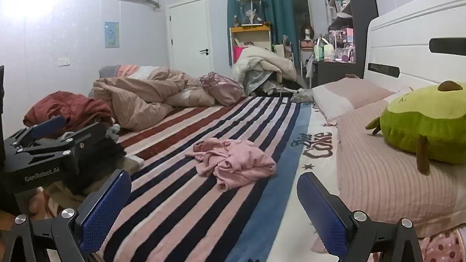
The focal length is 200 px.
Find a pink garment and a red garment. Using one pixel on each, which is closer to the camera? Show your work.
Pink garment: pixel (237, 163), depth: about 49.5 cm
Red garment: pixel (80, 110), depth: about 42.6 cm
Comparison: 42.6 < 49.5
Answer: red garment
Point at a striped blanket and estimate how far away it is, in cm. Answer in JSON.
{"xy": [188, 248], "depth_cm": 30.5}
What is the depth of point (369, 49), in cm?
110.8
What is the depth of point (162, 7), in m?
3.61
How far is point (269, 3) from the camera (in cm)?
274.3
